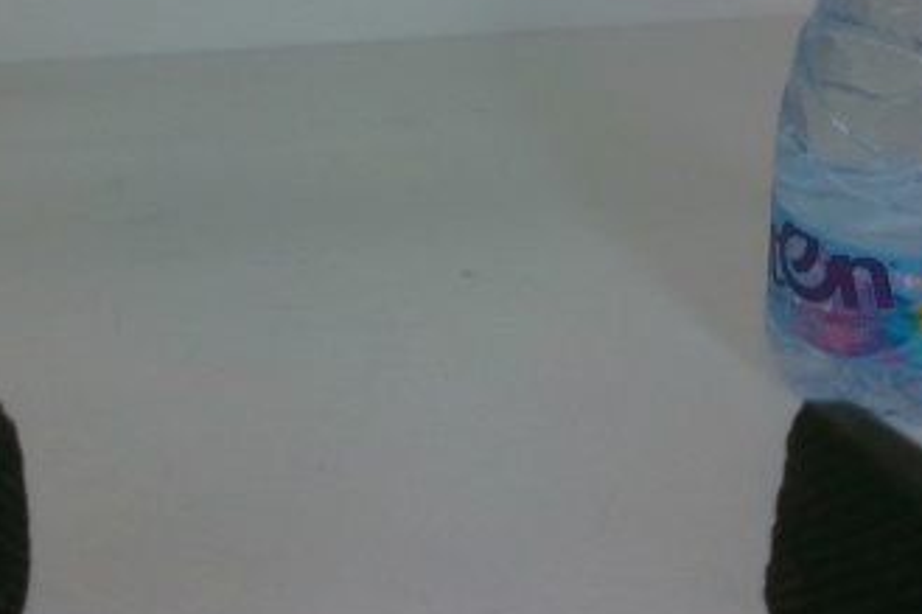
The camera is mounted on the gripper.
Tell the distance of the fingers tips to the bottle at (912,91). 242 millimeters
